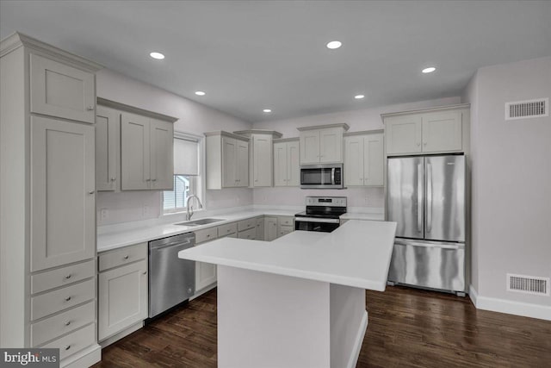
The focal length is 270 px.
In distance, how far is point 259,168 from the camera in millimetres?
5082

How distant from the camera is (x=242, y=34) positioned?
7.70 feet

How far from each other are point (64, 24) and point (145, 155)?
134cm

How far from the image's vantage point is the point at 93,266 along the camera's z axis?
2.20 metres

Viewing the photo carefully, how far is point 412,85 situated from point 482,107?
86 cm

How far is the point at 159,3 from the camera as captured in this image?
1932mm

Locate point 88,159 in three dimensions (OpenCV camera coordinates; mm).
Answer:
(-1518, -195, 2160)

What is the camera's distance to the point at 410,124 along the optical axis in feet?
12.6

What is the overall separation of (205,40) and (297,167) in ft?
9.72

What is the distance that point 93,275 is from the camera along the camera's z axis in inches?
86.6

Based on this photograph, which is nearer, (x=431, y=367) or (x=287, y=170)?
(x=431, y=367)

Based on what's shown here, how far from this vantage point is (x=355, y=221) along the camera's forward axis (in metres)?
2.74

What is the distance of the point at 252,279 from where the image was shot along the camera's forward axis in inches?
69.2

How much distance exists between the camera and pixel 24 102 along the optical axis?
1.82 m

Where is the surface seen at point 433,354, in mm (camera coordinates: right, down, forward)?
(1364, 1471, 2301)

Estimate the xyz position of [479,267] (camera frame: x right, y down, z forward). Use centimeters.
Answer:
(242, 99, 315)

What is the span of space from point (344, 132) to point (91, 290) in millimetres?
4034

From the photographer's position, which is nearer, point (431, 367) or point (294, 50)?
point (431, 367)

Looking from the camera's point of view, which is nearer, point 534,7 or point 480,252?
point 534,7

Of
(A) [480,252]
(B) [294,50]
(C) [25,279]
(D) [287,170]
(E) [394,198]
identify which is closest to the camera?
(C) [25,279]

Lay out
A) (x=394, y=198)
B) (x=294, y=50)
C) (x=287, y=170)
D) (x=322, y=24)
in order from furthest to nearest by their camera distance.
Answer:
(x=287, y=170) → (x=394, y=198) → (x=294, y=50) → (x=322, y=24)

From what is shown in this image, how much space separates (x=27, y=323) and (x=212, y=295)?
6.67ft

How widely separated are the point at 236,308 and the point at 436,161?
3.16 m
